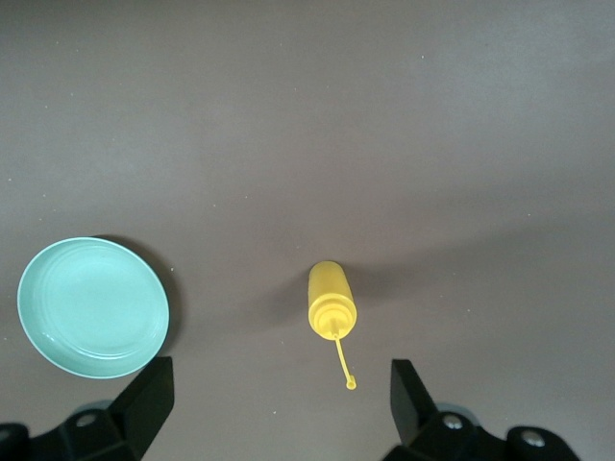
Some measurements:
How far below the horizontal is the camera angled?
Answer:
about 79 deg
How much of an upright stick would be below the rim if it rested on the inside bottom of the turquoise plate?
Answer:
about 19 millimetres
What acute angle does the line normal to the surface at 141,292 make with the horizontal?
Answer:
about 83 deg
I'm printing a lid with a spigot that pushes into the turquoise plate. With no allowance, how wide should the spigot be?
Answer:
about 188 millimetres
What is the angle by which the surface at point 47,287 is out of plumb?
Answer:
about 73 deg
